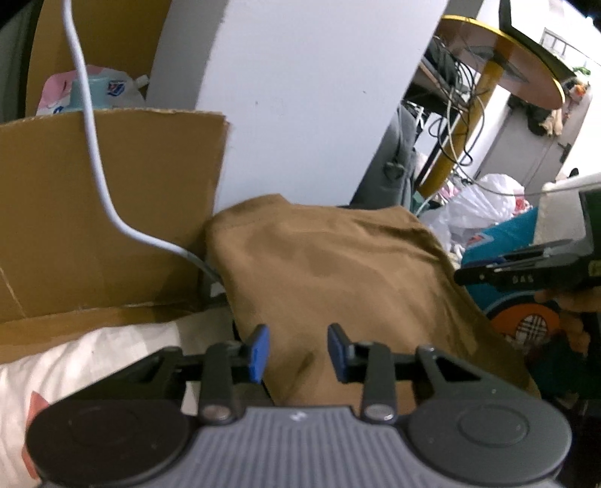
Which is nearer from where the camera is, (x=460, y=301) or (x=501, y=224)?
(x=460, y=301)

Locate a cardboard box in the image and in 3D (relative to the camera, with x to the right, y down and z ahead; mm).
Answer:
[105, 210], at (-144, -39, 167)

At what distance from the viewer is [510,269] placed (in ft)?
0.62

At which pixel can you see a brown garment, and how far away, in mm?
(338,270), 224 mm

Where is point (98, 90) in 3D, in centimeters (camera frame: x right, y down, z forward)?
(-17.8, -15.4, 15.9)

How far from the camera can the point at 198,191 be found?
219mm

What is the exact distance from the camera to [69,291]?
21.5 centimetres

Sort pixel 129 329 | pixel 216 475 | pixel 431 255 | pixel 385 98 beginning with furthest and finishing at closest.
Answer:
pixel 431 255 > pixel 385 98 > pixel 129 329 > pixel 216 475

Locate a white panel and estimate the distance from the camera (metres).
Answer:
[301, 94], 0.214 metres

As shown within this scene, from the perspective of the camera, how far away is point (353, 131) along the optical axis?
27.9 cm

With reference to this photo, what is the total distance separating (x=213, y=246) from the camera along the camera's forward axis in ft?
0.70

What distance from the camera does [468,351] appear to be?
0.756 ft

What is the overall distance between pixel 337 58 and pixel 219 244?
0.656 ft

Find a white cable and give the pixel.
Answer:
(94, 150)

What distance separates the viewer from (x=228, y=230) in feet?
0.73

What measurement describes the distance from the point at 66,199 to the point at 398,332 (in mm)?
285

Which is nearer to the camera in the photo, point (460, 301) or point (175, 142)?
point (175, 142)

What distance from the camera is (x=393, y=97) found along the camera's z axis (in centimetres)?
26.6

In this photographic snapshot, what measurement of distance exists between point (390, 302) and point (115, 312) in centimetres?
28.9

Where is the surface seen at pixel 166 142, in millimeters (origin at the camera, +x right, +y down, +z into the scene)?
(-98, -90, 174)

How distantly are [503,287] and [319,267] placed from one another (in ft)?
0.56

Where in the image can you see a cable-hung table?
(503,56)
